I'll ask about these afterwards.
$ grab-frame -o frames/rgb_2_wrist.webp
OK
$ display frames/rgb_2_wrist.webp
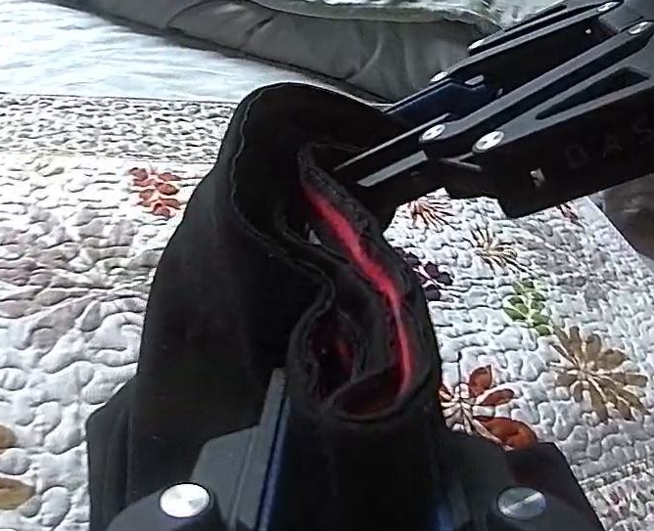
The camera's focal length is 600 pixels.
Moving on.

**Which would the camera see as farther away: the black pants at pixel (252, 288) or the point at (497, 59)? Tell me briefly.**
That would be the point at (497, 59).

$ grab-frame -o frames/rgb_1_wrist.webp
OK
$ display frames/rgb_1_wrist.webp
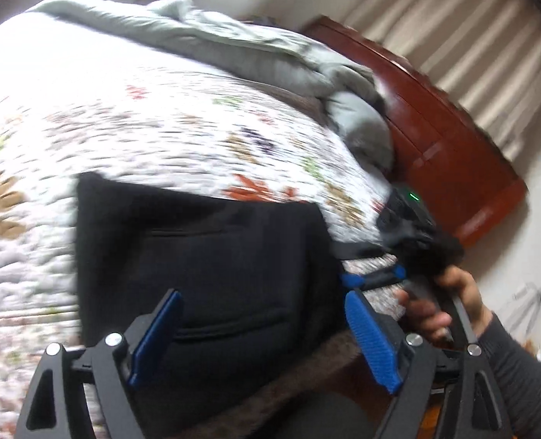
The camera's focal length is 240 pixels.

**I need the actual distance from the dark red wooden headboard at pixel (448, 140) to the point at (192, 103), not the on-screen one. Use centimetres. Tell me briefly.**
Best guess: 108.8 cm.

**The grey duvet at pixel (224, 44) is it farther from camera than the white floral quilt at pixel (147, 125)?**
yes

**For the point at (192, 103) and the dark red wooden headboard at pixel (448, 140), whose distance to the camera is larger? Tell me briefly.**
Farther: the dark red wooden headboard at pixel (448, 140)

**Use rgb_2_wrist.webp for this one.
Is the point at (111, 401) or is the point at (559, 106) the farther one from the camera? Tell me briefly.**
The point at (111, 401) is further away.

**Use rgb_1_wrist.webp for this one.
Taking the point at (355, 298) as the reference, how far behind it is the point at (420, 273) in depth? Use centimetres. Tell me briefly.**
Roughly 13.6 cm.

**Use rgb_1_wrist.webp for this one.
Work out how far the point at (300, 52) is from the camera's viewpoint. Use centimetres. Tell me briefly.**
It's 76.1 cm away.

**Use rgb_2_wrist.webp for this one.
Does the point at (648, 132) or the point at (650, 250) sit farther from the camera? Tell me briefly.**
The point at (650, 250) is the more distant one.

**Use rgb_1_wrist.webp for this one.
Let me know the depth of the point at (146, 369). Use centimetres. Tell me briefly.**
Roughly 6.0 cm.

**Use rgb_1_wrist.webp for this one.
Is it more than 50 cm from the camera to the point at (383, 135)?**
yes

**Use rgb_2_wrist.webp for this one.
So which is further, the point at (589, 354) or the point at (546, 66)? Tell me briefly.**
The point at (589, 354), I'd say.

